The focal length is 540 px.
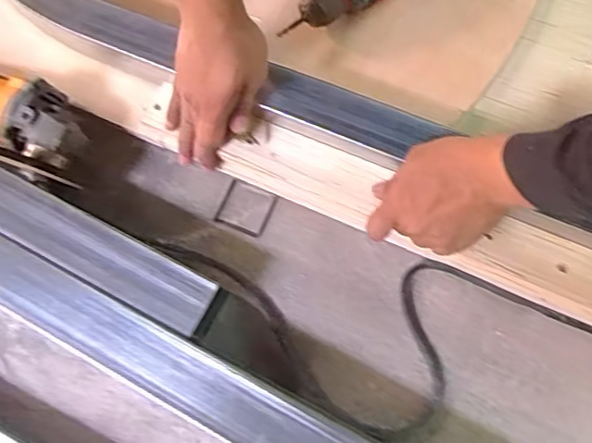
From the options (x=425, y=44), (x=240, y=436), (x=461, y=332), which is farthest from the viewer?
(x=425, y=44)

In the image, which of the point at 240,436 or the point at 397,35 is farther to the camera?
the point at 397,35

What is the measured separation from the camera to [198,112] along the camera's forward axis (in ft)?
1.62

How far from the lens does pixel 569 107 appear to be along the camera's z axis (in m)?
0.52

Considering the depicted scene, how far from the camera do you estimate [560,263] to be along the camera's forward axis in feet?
1.57

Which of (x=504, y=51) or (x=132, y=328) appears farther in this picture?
(x=504, y=51)

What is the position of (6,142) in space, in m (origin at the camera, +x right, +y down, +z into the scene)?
(-0.274, -0.080, 0.543)

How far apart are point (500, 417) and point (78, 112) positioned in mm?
516

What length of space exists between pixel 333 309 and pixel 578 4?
0.45 m

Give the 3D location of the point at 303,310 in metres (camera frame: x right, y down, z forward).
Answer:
(0.010, 0.079, 0.531)

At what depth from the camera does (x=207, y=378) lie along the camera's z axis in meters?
0.48

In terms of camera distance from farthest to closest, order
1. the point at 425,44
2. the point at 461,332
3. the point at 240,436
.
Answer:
the point at 425,44 → the point at 461,332 → the point at 240,436

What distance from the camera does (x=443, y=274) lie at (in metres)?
0.52

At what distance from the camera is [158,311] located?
49.4 cm

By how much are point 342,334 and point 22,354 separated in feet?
0.95

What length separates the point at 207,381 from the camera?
0.48m

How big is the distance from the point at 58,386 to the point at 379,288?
0.975ft

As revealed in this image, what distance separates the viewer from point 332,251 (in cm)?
54.6

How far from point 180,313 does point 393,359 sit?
0.19 meters

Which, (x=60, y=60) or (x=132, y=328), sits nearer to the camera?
(x=132, y=328)

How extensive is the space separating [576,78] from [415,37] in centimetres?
18.0

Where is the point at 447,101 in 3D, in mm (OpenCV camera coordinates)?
(162, -128, 547)

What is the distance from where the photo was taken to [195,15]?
1.415 feet
